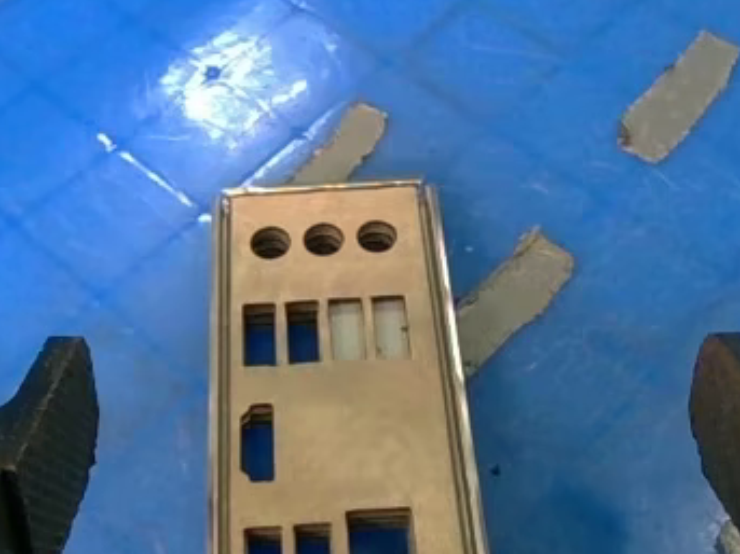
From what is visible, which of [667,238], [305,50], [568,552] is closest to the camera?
[568,552]

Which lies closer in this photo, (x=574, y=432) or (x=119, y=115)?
(x=574, y=432)

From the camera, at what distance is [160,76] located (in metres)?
0.229

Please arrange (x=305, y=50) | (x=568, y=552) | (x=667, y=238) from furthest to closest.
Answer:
(x=305, y=50), (x=667, y=238), (x=568, y=552)

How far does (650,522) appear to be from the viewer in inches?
6.55

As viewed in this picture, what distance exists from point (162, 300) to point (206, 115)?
0.052 m

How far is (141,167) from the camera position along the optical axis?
8.40 inches

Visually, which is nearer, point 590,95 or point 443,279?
point 443,279

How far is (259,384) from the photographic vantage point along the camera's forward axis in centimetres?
16.9

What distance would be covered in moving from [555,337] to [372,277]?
3.9 centimetres

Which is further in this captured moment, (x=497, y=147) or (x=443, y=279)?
(x=497, y=147)

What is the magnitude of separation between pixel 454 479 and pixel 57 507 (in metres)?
0.064

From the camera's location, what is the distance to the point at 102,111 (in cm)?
22.3

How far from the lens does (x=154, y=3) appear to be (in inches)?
9.60

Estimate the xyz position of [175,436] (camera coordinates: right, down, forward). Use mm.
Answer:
(-37, 30, 176)

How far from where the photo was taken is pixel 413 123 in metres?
0.220

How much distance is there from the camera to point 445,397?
0.166 m

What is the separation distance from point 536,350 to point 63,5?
0.152 m

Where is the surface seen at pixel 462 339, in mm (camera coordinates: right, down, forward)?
(18, 13, 188)

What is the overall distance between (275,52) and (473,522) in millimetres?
131

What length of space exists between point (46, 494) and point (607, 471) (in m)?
0.099

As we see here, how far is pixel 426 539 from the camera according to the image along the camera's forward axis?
151mm

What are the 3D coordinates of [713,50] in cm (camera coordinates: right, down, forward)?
(8.3, -5.5, 23.3)
